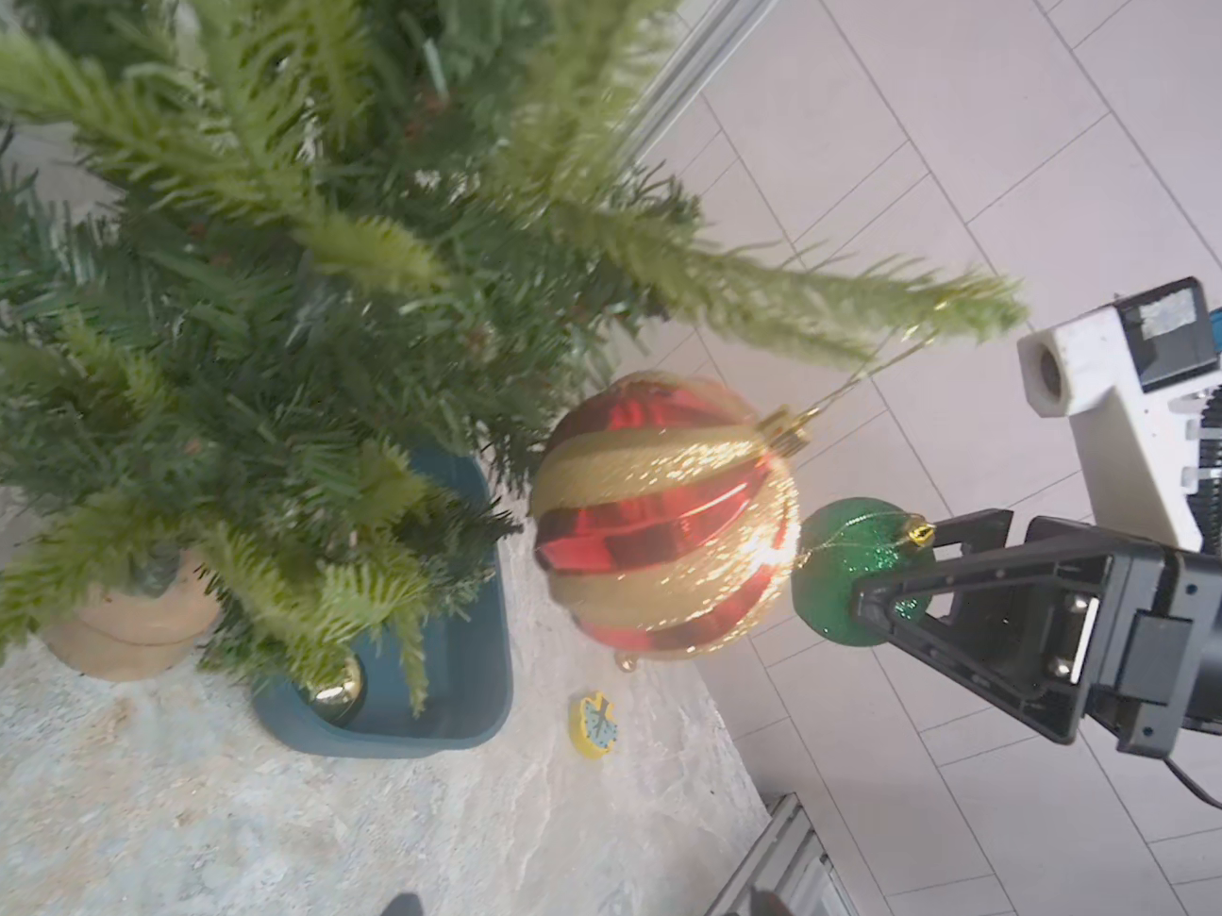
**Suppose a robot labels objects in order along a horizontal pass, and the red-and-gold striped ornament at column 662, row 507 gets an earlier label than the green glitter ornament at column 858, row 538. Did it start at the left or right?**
Left

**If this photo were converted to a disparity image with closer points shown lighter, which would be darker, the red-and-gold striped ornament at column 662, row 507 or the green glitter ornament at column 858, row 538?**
The green glitter ornament

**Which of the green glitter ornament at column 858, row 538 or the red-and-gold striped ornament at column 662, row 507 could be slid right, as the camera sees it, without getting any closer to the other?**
The green glitter ornament

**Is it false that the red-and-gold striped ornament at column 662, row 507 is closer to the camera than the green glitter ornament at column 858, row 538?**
No

